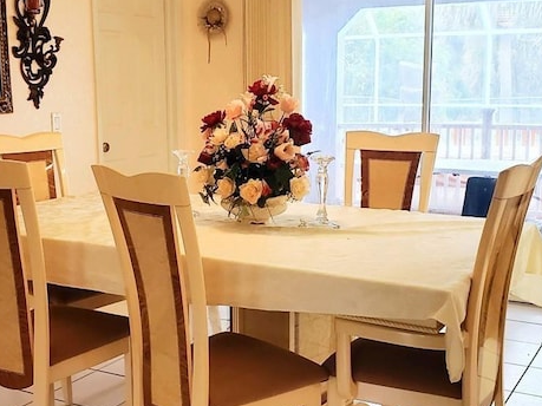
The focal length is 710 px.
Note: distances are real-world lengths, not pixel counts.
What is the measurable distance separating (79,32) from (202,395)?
276 cm

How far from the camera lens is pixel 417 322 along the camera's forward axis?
1.98 meters

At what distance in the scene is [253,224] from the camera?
2.55 meters

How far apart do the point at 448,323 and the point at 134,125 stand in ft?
10.6

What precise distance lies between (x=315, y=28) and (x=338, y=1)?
231 millimetres

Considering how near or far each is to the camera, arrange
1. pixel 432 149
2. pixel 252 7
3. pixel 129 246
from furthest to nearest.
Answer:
pixel 252 7 > pixel 432 149 > pixel 129 246

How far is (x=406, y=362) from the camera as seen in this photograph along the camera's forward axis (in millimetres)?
2128

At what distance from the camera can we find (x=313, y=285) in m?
1.96

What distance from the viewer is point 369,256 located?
7.01 feet

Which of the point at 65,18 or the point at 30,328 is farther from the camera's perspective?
the point at 65,18

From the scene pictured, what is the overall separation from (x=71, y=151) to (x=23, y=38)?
716 millimetres

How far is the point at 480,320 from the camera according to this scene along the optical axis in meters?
2.03

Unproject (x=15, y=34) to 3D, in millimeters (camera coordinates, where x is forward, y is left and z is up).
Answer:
(3619, 1327, 875)

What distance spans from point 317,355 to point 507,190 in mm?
944

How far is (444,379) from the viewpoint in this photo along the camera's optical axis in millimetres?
2027

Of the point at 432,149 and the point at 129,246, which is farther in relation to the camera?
the point at 432,149

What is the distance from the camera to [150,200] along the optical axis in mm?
1833

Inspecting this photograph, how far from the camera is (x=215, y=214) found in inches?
109

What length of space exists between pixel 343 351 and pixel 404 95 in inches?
110

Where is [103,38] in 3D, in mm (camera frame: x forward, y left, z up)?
(4312, 1033, 1015)

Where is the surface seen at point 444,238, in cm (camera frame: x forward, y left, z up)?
(239, -57, -12)

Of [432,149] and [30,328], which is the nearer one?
[30,328]

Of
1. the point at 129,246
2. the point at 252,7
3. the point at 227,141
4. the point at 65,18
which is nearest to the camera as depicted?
the point at 129,246
